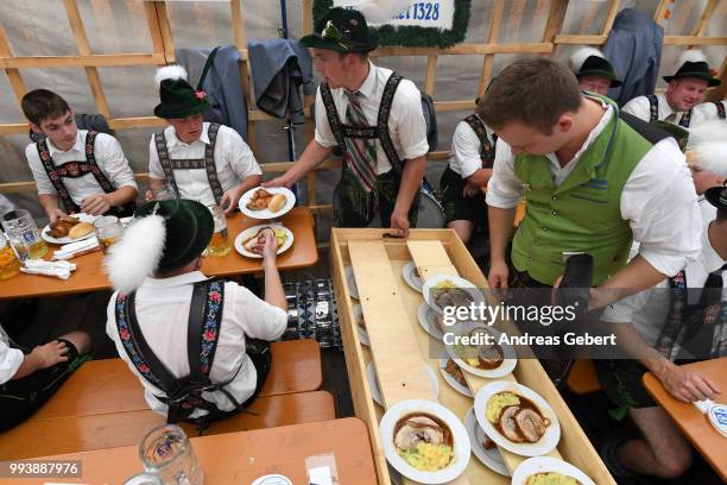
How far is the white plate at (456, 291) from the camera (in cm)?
182.3
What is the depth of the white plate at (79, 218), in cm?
222.1
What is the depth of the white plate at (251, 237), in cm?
220.7
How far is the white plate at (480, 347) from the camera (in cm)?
155.6
